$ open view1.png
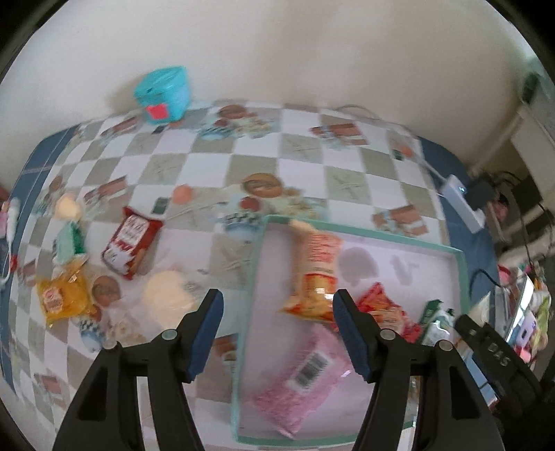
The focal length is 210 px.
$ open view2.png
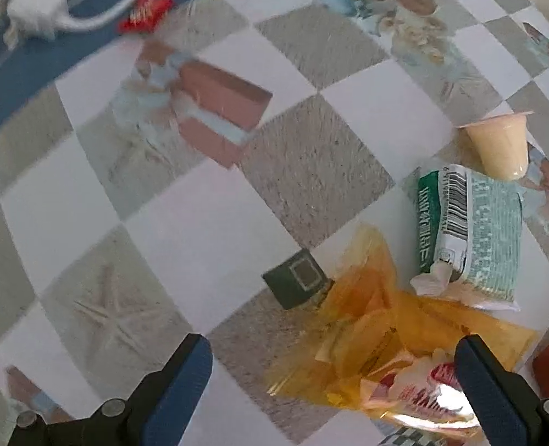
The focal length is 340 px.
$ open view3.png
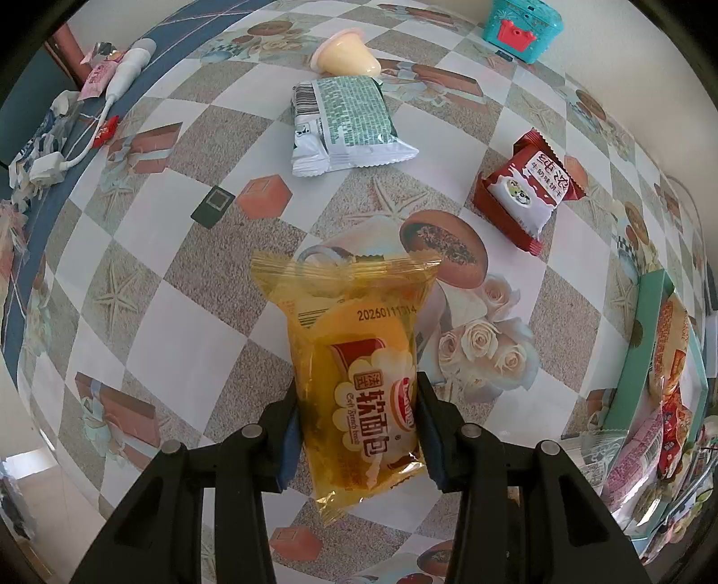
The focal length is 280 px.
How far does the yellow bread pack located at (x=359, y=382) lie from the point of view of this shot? 8.8 centimetres
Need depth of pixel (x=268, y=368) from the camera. 12.9 centimetres
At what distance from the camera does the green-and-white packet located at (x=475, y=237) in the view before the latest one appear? 13.4 centimetres
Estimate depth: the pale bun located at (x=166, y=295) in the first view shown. 17.3 centimetres
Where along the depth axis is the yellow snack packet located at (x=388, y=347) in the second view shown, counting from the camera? 10.6 centimetres
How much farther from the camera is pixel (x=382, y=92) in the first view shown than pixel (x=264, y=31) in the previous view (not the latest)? 11.5 centimetres
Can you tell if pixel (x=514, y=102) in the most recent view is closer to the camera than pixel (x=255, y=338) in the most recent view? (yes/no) No
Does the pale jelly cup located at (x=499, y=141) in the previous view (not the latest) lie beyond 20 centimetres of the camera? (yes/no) No
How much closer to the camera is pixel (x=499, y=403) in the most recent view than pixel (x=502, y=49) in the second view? 7.5 centimetres
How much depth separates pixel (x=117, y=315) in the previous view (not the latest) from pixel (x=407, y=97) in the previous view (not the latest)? 4.1 centimetres
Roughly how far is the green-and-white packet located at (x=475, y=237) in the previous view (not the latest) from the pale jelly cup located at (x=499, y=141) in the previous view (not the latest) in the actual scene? 6.0 centimetres
